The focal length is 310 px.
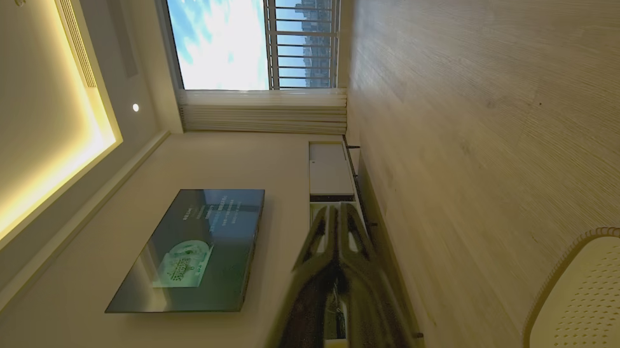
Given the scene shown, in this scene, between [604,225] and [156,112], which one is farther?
[156,112]

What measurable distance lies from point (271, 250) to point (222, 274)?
38.5 cm

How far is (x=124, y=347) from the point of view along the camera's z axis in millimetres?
1730

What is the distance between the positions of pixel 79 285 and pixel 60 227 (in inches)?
32.54

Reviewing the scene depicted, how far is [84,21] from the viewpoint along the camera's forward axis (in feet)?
9.694

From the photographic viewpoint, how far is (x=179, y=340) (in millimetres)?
1745

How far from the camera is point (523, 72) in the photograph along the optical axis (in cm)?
68.1

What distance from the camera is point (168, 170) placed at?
10.995ft

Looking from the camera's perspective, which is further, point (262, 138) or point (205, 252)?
point (262, 138)

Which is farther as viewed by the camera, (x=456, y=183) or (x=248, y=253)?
(x=248, y=253)

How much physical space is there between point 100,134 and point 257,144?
161.6 centimetres

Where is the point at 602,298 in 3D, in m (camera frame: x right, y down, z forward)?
(0.415, 0.178, 0.411)

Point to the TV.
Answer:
[196,249]

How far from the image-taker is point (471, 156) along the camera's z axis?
936mm

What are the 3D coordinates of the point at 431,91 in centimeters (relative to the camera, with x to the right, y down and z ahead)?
(49.5, -33.8, 124.3)

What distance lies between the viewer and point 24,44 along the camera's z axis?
2711 mm

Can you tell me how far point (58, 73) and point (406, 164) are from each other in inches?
129.31

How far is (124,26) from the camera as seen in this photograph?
359.3 centimetres
